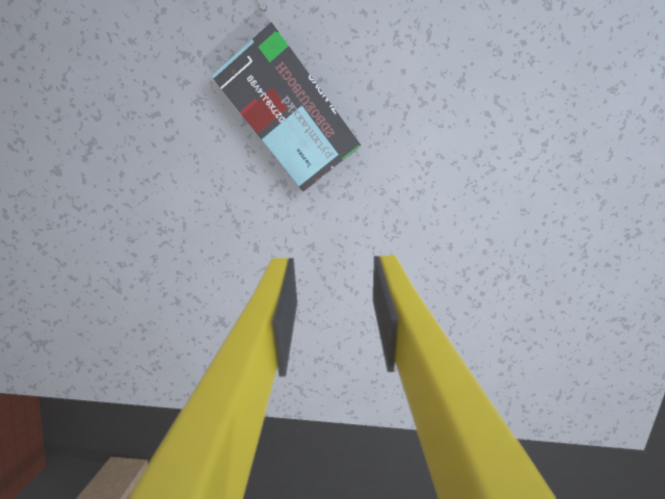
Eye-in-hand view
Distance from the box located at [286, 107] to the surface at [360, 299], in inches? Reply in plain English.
Measured point to point, the surface at [360, 299] and the box located at [286, 107] are 8.3in apart.

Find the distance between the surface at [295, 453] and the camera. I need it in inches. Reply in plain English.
The surface at [295, 453] lies at roughly 47.5in from the camera.

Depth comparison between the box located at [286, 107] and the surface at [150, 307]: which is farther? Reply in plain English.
Checking the box located at [286, 107] against the surface at [150, 307], the farther from the camera turns out to be the surface at [150, 307].

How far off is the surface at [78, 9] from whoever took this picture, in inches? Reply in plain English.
Relative to the camera, the surface at [78, 9] sits at a depth of 12.2in.

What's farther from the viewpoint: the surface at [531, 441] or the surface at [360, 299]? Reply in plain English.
Of the two, the surface at [531, 441] and the surface at [360, 299], the farther is the surface at [531, 441].

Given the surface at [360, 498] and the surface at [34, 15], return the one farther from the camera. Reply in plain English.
Of the surface at [360, 498] and the surface at [34, 15], the more remote from the camera is the surface at [360, 498].

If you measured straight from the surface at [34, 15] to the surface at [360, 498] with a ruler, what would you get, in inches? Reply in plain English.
The straight-line distance between the surface at [34, 15] and the surface at [360, 498] is 60.9in.

